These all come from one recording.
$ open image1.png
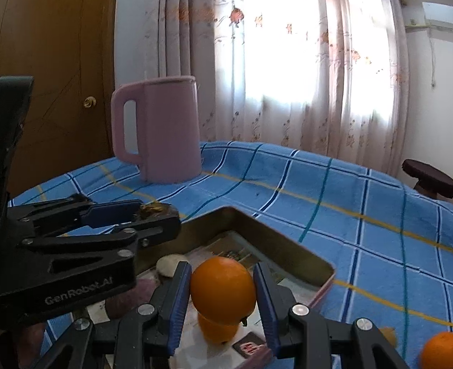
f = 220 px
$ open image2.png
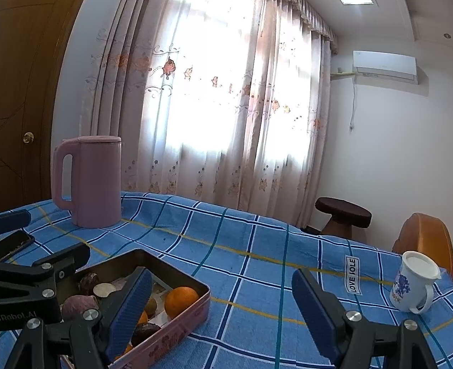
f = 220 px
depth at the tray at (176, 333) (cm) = 19.5
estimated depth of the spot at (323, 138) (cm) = 227.9
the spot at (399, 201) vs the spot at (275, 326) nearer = spot at (275, 326)
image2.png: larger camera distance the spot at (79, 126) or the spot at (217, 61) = spot at (217, 61)
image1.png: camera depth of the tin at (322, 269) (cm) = 16.8
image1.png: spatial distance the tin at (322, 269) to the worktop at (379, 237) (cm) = 16.8
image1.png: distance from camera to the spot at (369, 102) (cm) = 145.6
